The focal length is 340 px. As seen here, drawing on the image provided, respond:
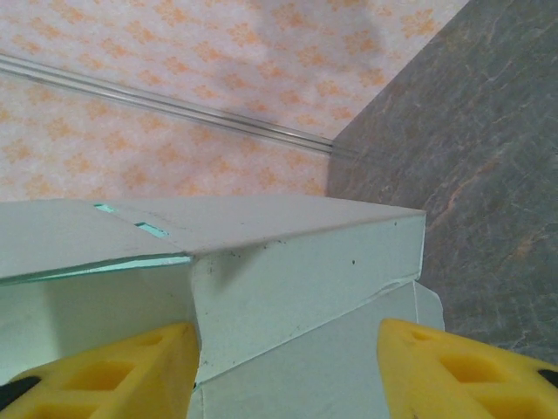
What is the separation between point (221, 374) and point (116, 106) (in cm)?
85.2

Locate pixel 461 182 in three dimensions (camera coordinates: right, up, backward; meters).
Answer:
(0.210, 0.029, -0.397)

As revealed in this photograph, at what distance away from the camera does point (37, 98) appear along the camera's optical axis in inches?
30.30

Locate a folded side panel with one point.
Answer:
(297, 271)

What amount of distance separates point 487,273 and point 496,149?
0.13 metres

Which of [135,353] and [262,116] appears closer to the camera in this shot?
[135,353]

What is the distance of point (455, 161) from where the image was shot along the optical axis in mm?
415

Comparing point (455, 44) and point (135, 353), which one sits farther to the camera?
point (455, 44)

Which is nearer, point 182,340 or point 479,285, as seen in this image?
point 182,340

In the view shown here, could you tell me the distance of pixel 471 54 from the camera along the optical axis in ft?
1.40

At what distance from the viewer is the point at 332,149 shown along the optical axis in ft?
2.91

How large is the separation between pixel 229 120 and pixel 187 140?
114mm

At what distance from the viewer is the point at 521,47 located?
351 mm

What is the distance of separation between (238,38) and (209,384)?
2.005 ft

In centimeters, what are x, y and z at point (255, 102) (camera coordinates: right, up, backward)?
(-6.2, 24.1, -79.1)

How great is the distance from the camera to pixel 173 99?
828mm

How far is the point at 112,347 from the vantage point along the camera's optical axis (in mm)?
76

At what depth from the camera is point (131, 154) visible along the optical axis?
798 mm
